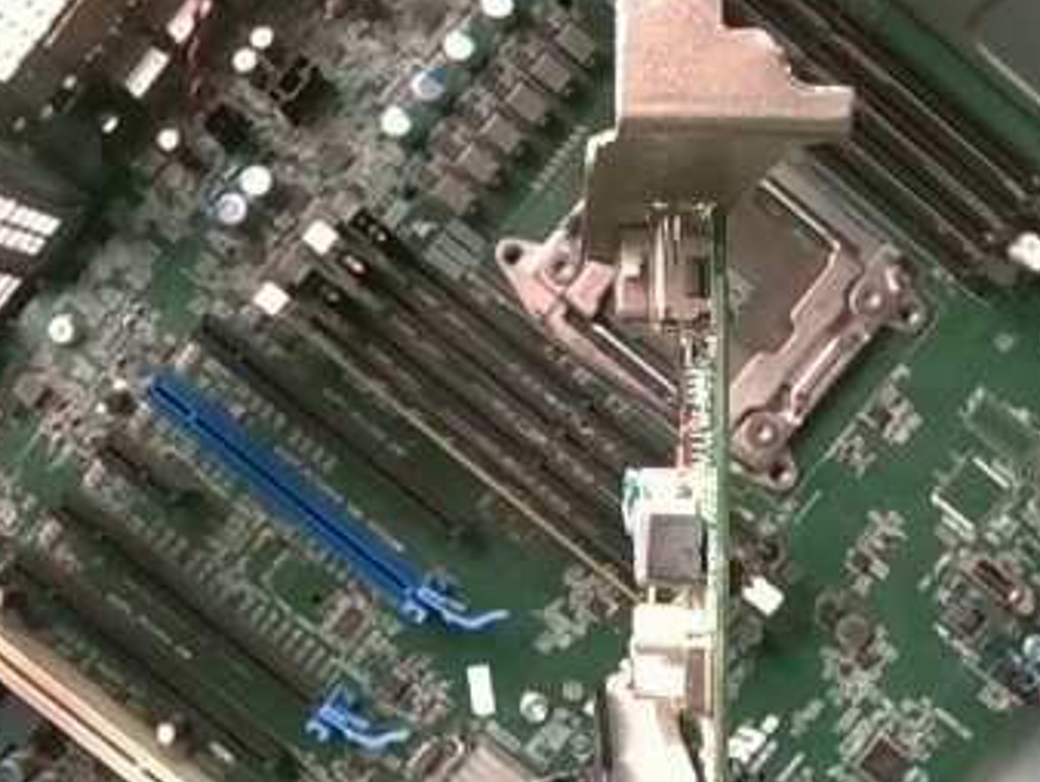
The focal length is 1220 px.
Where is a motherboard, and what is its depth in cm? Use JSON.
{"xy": [263, 568], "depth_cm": 33.2}
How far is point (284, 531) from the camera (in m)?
0.332
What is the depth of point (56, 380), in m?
0.329
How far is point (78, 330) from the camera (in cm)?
32.8
